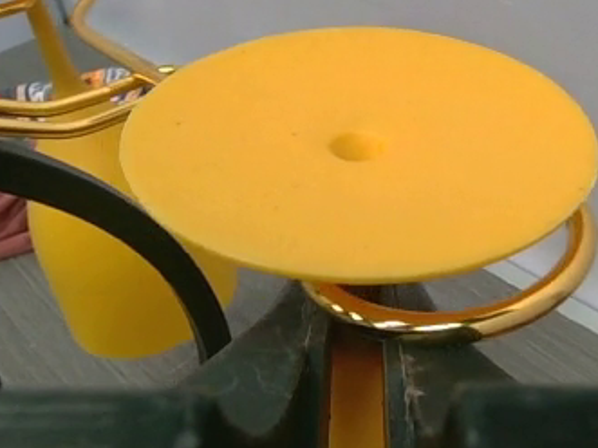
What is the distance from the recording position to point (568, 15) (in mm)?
340

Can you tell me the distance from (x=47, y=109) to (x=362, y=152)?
10.1 centimetres

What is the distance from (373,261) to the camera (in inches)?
3.47

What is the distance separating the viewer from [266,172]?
0.340 ft

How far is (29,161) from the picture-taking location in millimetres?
171

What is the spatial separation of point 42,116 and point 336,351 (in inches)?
4.35

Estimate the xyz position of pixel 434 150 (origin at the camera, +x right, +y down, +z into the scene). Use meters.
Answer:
(0.021, -0.011, 0.106)

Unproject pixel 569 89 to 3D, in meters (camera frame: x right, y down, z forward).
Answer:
(0.144, -0.071, 0.362)

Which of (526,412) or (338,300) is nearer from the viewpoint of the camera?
(526,412)

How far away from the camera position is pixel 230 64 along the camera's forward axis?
0.424ft

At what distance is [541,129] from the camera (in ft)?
0.353

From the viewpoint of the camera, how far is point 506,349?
1.330 feet

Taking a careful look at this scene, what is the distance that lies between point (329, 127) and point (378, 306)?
3.0 cm

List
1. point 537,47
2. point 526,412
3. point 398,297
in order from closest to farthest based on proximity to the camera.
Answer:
point 526,412 < point 398,297 < point 537,47

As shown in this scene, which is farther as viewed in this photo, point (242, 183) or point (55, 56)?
point (55, 56)

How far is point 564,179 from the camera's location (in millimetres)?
97

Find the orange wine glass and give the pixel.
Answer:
[362,150]

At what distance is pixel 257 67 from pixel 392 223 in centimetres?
4.9
